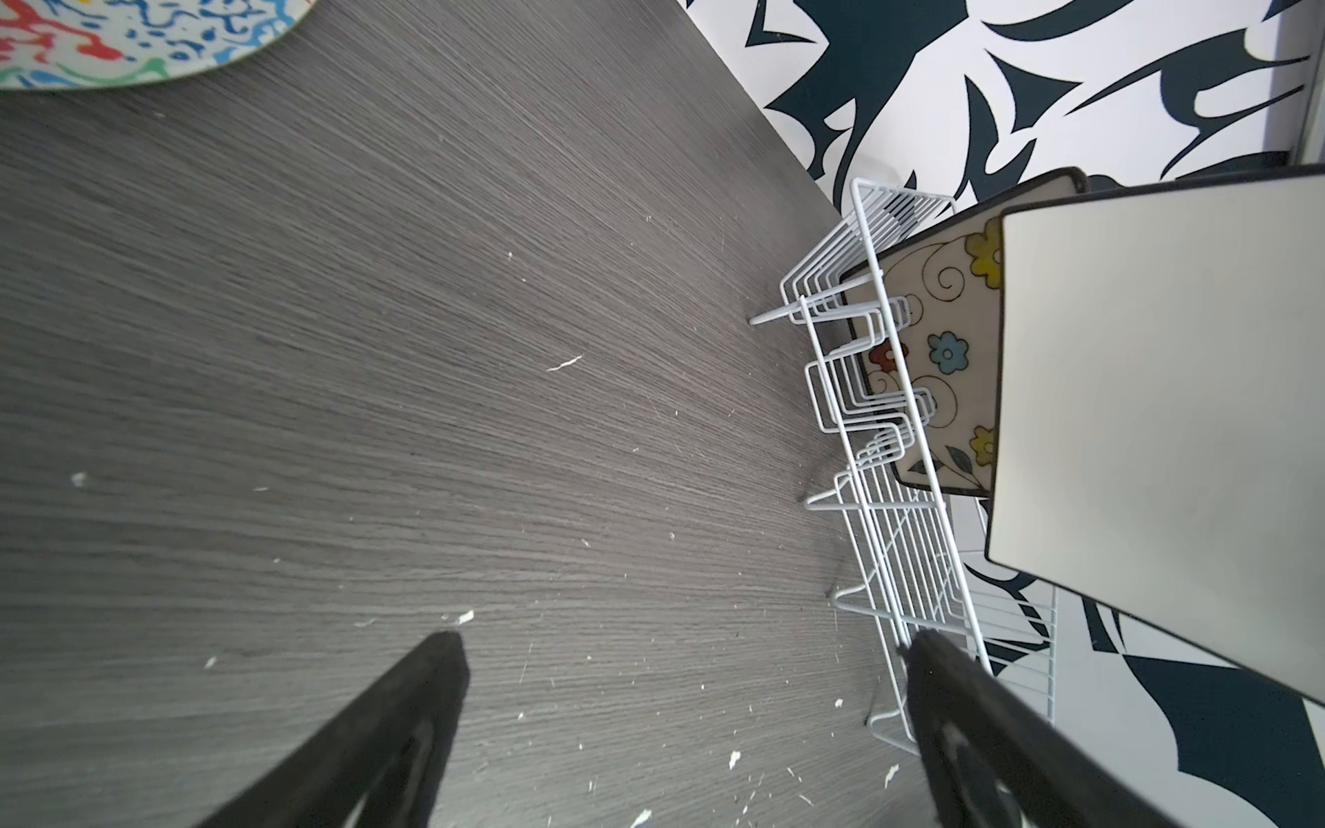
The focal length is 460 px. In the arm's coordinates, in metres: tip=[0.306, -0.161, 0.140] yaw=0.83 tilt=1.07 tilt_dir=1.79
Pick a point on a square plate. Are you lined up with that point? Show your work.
Square plate: at (1147, 430)
Spot straight below the gripper: (431, 620)
Offset right in the picture ~ 0.277 m
Offset up in the picture ~ 0.082 m
Picture right, in the arm's axes = (cos(yaw), sin(yaw)) = (cos(0.83), sin(0.83)) = (0.675, 0.738)
Picture up, in the arm's axes = (-sin(yaw), cos(yaw)) = (-0.738, 0.675)
Move = offset right * picture right + offset up * picture up = 0.277 * (0.675, 0.738) + 0.082 * (-0.738, 0.675) = (0.126, 0.260) m
Goal = tip + move = (0.306, -0.161) + (0.126, 0.260) = (0.432, 0.099) m
Length of the move = sqrt(0.126**2 + 0.260**2) = 0.289 m
Lined up (within 0.02 m)? 0.289 >= 0.02, so no
